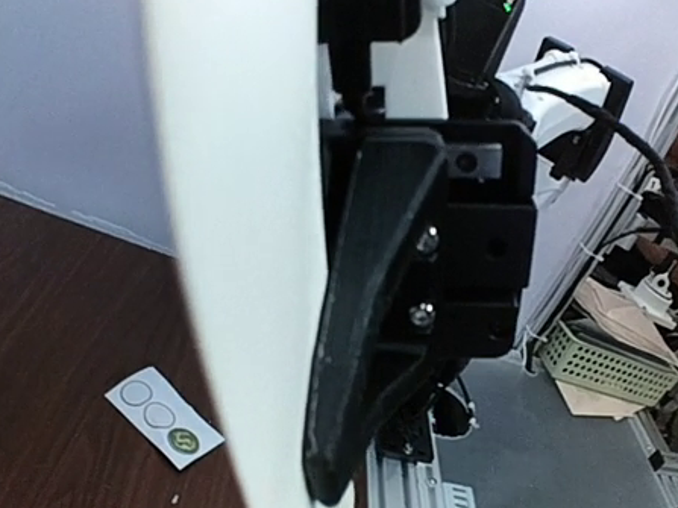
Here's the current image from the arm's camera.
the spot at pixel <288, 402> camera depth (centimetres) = 7.0
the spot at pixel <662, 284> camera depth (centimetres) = 118.6
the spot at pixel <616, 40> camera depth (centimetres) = 58.4
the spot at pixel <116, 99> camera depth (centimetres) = 65.6
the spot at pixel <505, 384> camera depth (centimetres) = 73.0
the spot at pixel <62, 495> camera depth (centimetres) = 35.5
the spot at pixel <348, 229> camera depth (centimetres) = 10.2
